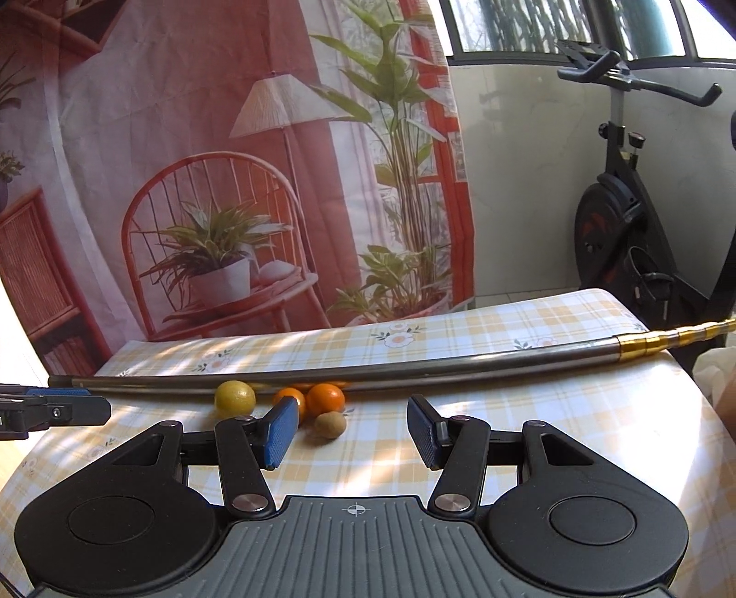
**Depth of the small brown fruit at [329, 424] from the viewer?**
31.5 cm

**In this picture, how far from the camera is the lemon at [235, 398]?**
35.2 cm

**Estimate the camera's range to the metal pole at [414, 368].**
34.7 cm

